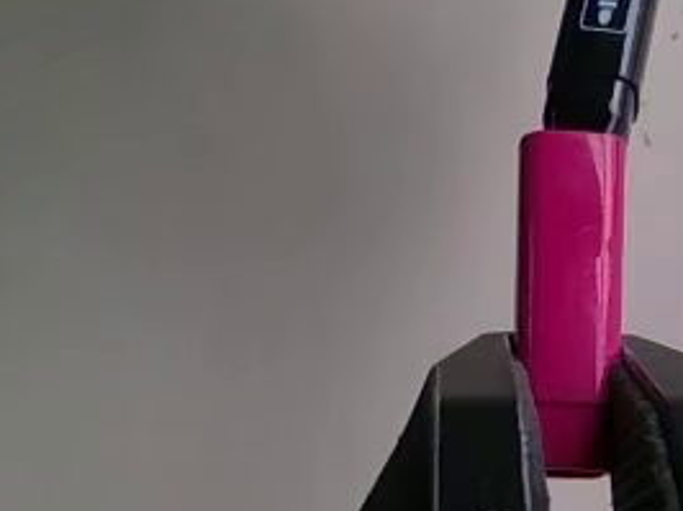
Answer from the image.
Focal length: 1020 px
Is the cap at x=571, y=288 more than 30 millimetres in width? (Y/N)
N.
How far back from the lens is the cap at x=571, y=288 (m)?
Approximately 0.098 metres.
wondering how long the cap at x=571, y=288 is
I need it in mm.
Probably 34 millimetres.
